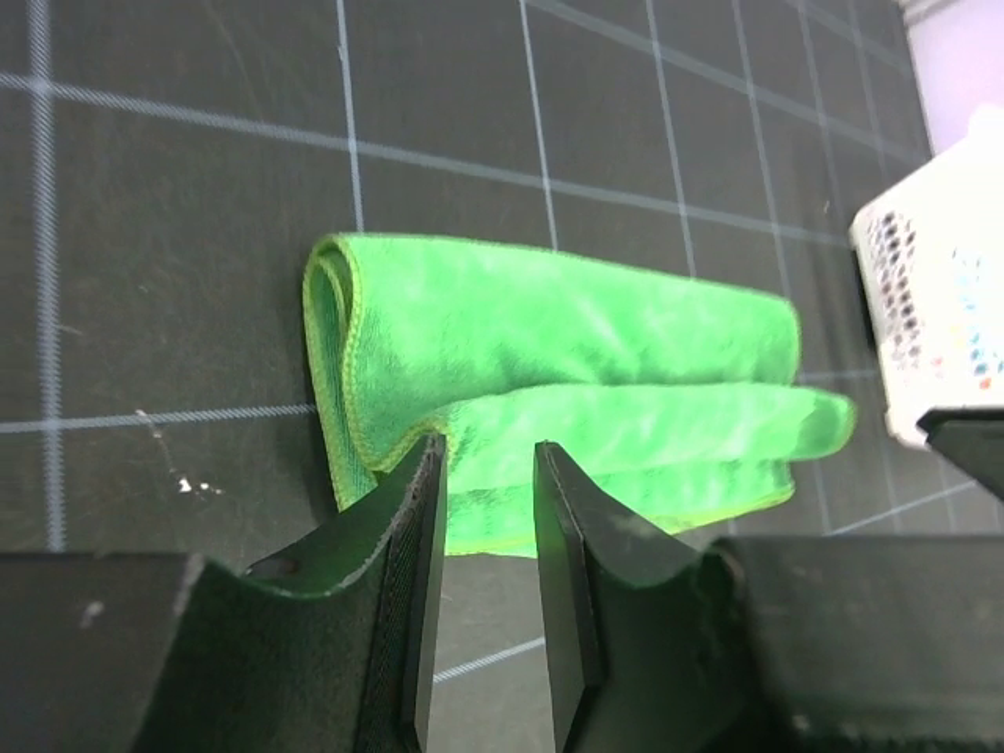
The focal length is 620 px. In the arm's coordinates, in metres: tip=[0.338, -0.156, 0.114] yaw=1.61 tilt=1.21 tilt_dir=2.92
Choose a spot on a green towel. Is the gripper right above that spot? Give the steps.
Green towel: at (493, 345)
Going straight down, the gripper lands at: (361, 481)
Gap right in the picture ~ 0.056 m
Gap up in the picture ~ 0.060 m
Picture right, in the arm's axes = (cos(yaw), sin(yaw)) = (cos(1.61), sin(1.61)) = (-0.039, 0.999)
Picture up, in the arm's axes = (-sin(yaw), cos(yaw)) = (-0.999, -0.039)
Move = gap right * picture right + gap up * picture up = 0.056 * (-0.039, 0.999) + 0.060 * (-0.999, -0.039) = (-0.062, 0.054) m
New position = tip + move = (0.338, -0.156) + (-0.062, 0.054) = (0.276, -0.102) m
Distance to move = sqrt((-0.062)**2 + 0.054**2) = 0.082 m
Lined up (within 0.02 m)? 0.082 >= 0.02, so no
